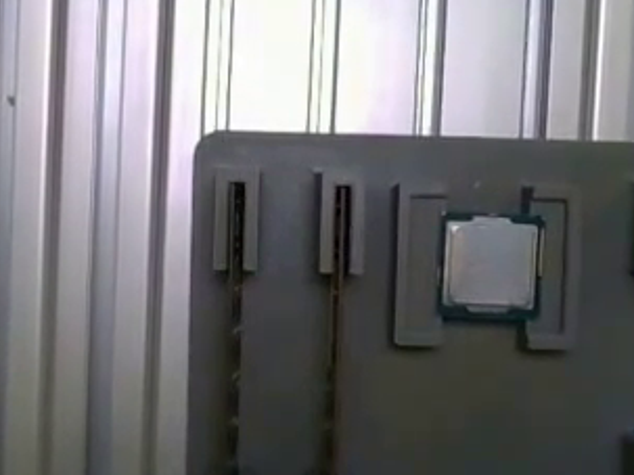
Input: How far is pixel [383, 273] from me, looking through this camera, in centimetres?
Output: Roughly 30.3 centimetres.
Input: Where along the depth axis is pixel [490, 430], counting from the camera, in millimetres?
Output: Close to 309 millimetres.
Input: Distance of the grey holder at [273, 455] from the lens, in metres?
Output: The depth is 0.302 metres.
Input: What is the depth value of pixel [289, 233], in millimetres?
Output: Depth: 300 millimetres.
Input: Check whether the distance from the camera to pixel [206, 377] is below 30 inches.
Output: yes
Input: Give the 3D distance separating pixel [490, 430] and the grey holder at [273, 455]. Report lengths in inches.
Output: 3.2 inches or so.
